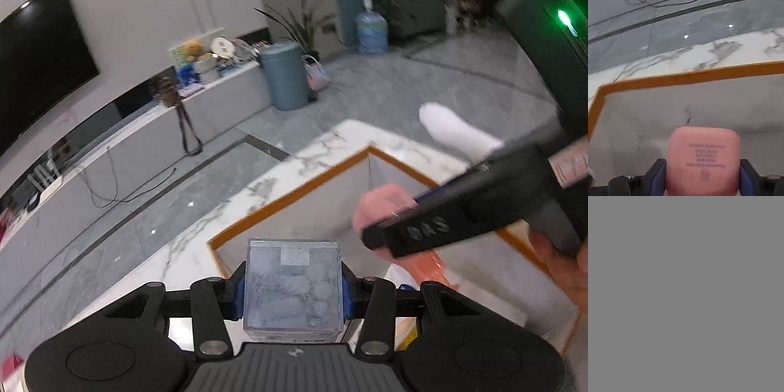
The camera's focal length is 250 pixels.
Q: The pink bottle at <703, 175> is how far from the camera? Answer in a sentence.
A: I'd say 12.6 cm.
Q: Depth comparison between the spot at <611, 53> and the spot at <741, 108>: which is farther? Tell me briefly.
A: Probably the spot at <611, 53>.
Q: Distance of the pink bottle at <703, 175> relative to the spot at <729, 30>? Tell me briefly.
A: Straight line: 109.5 cm.
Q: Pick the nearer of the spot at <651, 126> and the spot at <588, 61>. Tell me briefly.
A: The spot at <651, 126>, by the look of it.
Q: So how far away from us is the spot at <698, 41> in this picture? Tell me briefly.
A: 116.0 cm from the camera.
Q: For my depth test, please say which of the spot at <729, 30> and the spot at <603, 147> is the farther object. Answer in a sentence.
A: I'd go with the spot at <729, 30>.
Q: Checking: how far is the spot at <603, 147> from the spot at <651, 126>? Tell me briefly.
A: Roughly 7.2 cm.
